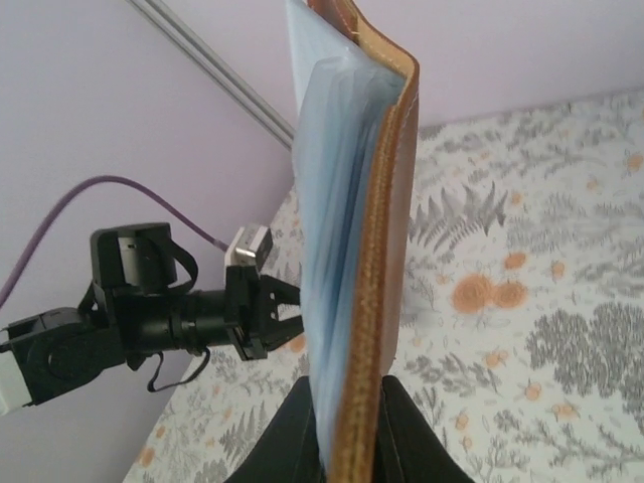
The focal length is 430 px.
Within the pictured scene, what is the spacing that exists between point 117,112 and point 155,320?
0.434 meters

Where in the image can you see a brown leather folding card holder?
(376, 253)

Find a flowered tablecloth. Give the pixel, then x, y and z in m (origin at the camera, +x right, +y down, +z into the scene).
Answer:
(621, 253), at (0.263, 0.010, 0.363)

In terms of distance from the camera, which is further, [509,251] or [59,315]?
[509,251]

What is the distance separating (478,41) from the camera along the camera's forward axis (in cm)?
49.3

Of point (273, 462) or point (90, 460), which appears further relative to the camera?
point (90, 460)

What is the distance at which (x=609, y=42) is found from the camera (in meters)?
0.418

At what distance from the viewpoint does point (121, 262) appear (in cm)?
40.4

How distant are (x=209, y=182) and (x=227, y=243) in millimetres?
118

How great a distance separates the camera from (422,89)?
604mm

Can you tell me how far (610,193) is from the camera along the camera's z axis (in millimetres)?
400

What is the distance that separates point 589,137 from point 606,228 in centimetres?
12.4

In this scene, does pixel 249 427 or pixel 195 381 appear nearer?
pixel 249 427

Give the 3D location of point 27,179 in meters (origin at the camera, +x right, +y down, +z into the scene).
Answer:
(-0.421, -0.089, 0.638)

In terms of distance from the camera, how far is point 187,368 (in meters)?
0.772

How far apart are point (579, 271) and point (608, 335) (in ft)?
0.220

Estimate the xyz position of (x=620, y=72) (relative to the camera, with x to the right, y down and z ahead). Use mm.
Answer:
(317, -179, 439)

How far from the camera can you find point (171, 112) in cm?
75.4

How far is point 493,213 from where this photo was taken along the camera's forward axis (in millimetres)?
485
